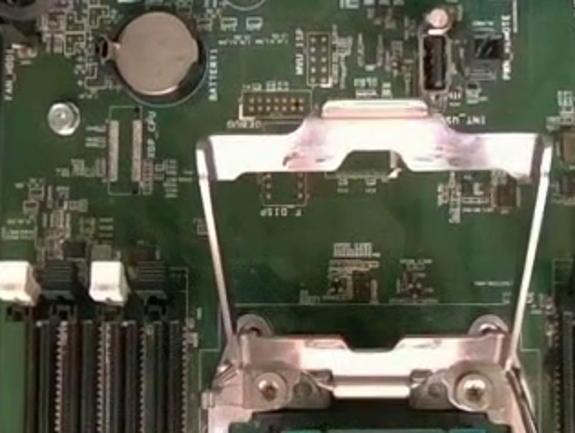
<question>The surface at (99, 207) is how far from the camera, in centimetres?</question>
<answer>~17.8 centimetres.</answer>
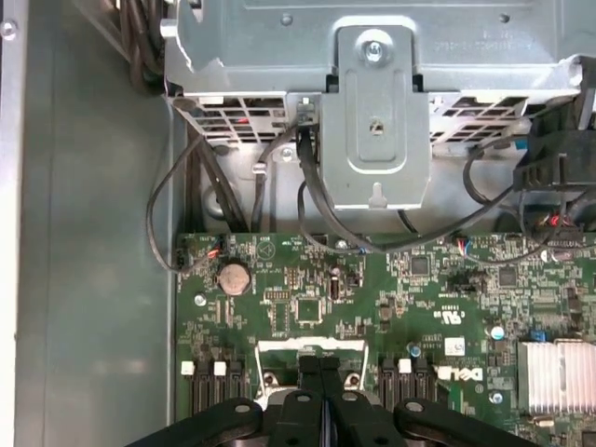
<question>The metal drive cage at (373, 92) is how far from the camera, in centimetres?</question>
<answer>~16.7 centimetres.</answer>
